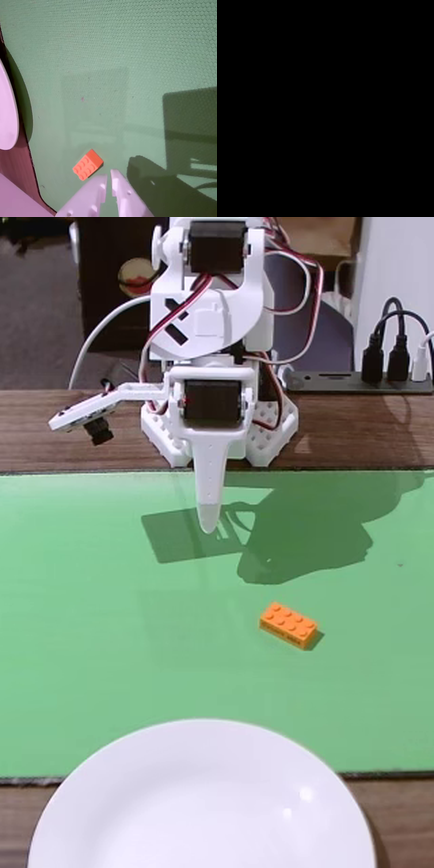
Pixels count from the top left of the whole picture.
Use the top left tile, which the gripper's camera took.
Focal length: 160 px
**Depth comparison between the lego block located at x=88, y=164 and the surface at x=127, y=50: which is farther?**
the lego block located at x=88, y=164

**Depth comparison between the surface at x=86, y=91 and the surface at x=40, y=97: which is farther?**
the surface at x=40, y=97

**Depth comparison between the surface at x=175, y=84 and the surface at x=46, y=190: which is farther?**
the surface at x=46, y=190

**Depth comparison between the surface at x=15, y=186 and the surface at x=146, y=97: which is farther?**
the surface at x=15, y=186

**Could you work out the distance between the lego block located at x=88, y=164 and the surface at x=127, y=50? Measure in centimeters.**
about 10.5 cm

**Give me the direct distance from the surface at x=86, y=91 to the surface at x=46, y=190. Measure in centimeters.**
about 20.2 cm

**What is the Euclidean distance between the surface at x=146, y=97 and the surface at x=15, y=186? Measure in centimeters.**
about 40.0 cm

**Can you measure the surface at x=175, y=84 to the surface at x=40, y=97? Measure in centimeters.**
about 13.7 cm

